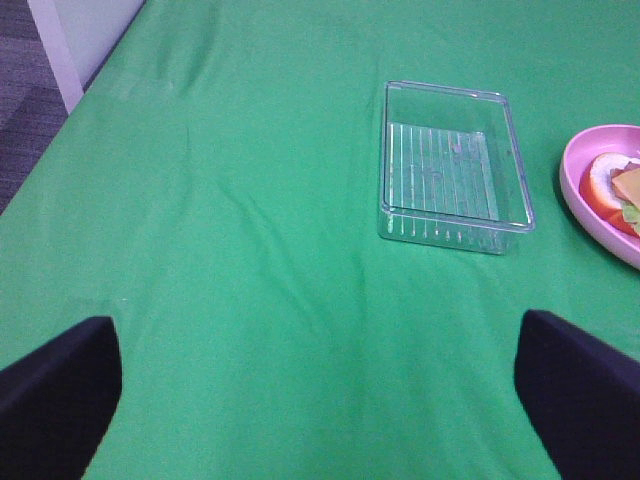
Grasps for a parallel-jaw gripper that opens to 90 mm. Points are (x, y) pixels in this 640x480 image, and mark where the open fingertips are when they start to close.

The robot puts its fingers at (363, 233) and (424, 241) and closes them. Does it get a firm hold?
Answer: No

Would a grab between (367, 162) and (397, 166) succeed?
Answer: Yes

